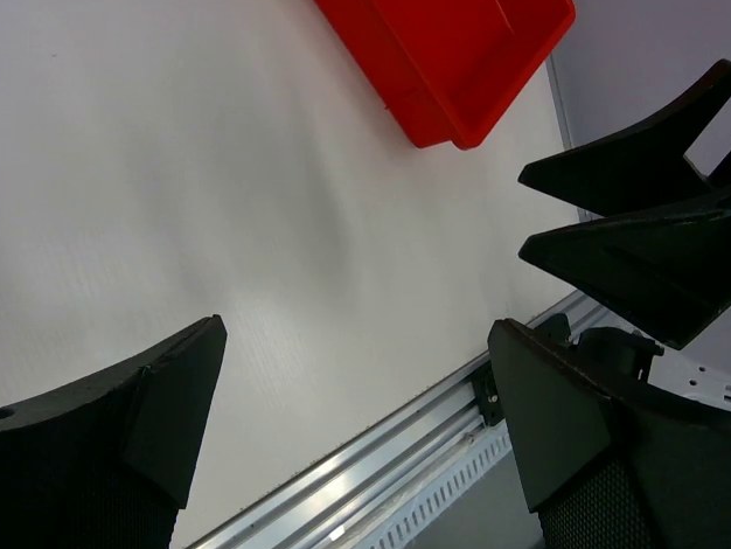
Tell me whether point 51,366 is closer to the camera than point 413,381.
[1] No
[2] Yes
-> 2
What's the range from the camera to point 352,344?
[1] 0.10 m
[2] 0.91 m
[3] 0.21 m
[4] 0.43 m
-> 4
Is the gap between the camera and point 547,310 smaller than 0.3 m?
[1] No
[2] Yes
-> 1
For this image, determine the depth of point 7,201.
[1] 0.14 m
[2] 0.29 m
[3] 0.07 m
[4] 0.56 m
-> 2
From where the camera is, is point 591,497 the more distant one compared to point 54,261?
[1] Yes
[2] No
-> 2
What is the true 3D distance from point 54,261 to point 352,344?
[1] 0.39 m
[2] 0.25 m
[3] 0.61 m
-> 2
